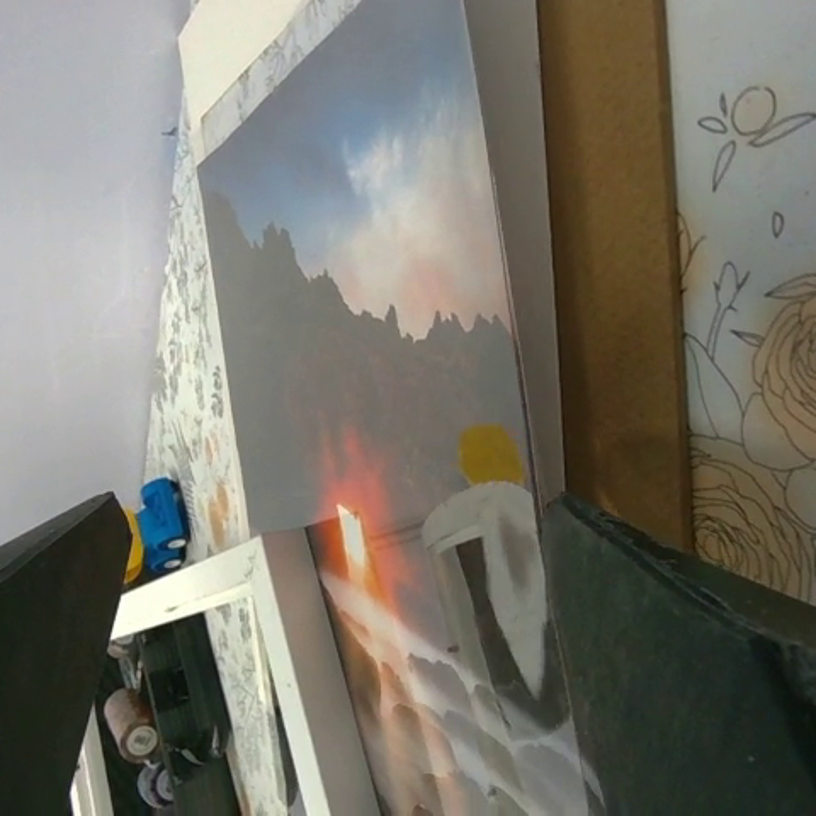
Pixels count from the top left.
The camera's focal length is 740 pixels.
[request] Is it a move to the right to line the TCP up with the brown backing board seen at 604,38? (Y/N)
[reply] Y.
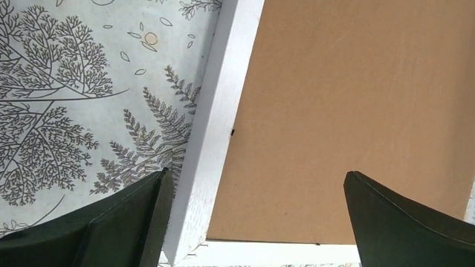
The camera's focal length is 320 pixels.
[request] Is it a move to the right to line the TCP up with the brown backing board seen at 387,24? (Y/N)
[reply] Y.
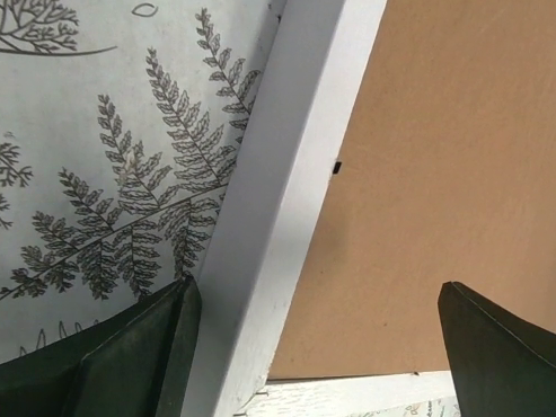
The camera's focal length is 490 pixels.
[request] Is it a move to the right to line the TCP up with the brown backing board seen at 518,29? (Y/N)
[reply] Y.
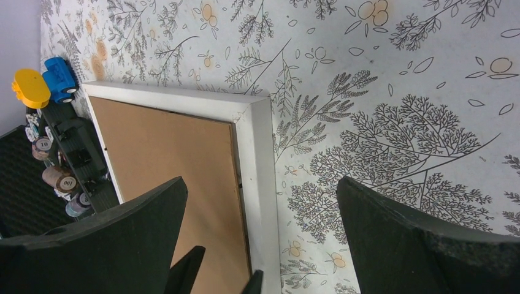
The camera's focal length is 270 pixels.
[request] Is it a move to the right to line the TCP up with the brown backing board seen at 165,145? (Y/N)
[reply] N.
